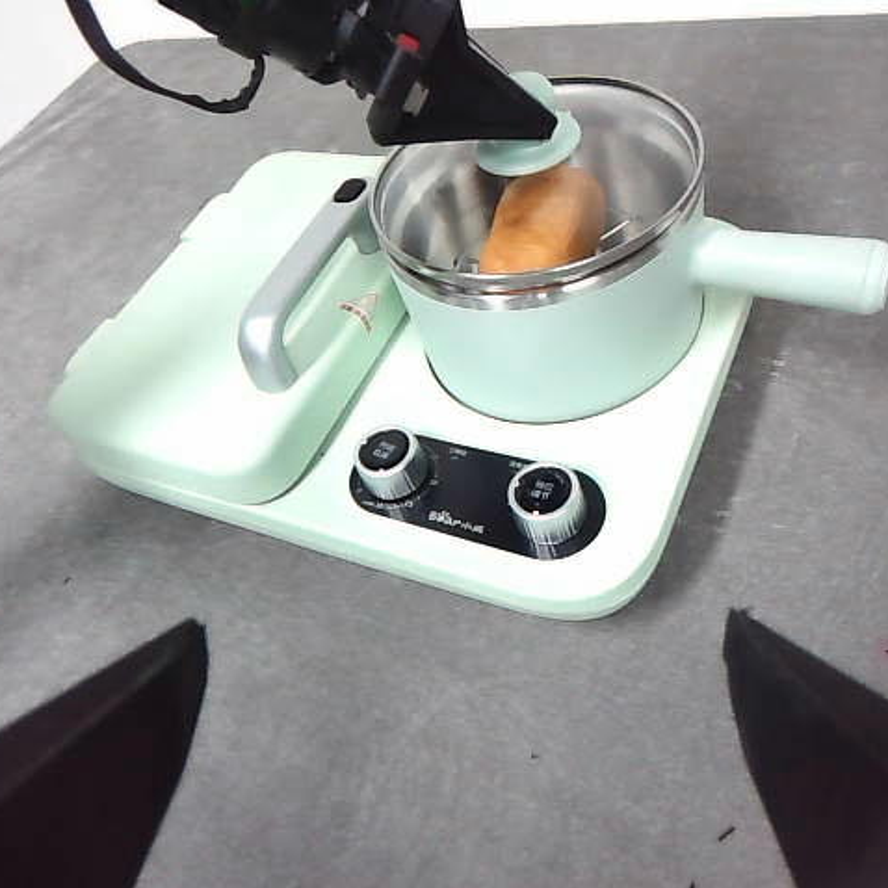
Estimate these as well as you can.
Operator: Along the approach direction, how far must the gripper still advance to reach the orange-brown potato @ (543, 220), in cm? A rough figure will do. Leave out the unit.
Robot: 30
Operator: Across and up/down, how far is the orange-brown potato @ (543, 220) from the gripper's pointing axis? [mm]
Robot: 37 to the right, 27 up
